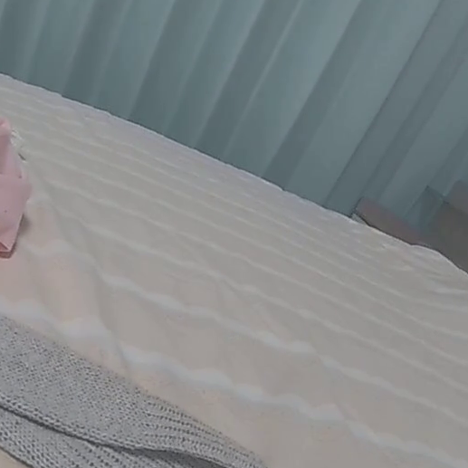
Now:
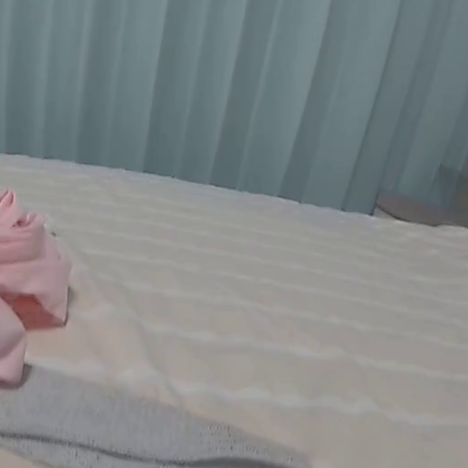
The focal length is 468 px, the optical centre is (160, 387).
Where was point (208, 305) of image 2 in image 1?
[175, 268]
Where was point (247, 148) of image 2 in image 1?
[241, 124]
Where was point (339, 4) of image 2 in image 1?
[368, 3]
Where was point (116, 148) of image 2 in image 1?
[106, 92]
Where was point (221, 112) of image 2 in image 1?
[222, 80]
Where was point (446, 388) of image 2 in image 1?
[411, 411]
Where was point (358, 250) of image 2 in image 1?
[335, 249]
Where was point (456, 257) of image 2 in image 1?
[429, 279]
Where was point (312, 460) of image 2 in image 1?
out of view
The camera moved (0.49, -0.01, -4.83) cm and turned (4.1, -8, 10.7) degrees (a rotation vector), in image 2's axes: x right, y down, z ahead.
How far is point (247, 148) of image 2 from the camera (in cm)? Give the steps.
Match in image 1: (241, 124)
Lens distortion: too large to triangulate
Depth by eye ≈ 120.1 cm
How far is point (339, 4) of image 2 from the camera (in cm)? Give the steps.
Match in image 1: (368, 3)
Lens distortion: too large to triangulate
Depth by eye ≈ 97.3 cm
